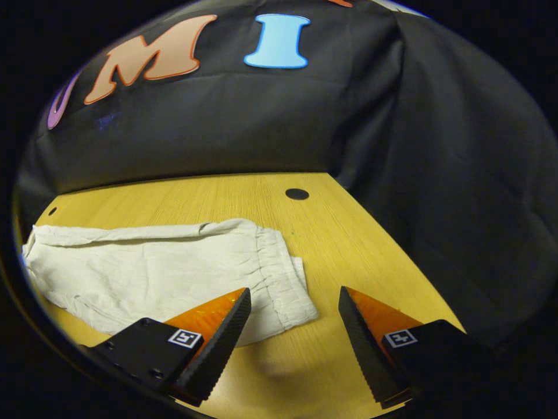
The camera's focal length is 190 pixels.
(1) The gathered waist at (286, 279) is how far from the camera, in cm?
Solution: Approximately 19.1 centimetres
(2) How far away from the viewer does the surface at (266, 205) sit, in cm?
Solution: Approximately 38.8 centimetres
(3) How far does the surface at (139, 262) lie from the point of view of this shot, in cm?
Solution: Approximately 19.7 centimetres
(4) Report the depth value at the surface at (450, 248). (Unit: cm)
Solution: Approximately 37.2 centimetres
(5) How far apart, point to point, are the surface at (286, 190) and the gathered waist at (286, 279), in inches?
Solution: Approximately 11.5 inches
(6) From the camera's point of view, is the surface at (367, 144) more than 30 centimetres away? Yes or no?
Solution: Yes
